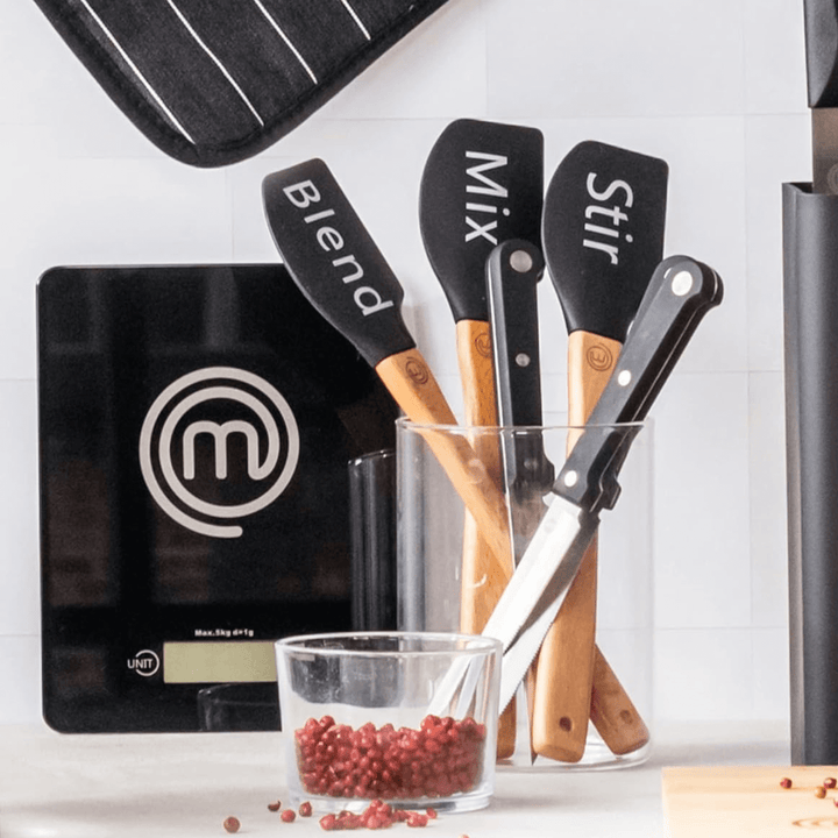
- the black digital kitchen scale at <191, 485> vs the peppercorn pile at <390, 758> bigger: black digital kitchen scale
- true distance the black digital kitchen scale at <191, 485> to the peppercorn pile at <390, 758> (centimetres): 25.4
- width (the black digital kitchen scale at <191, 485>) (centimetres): 15.6
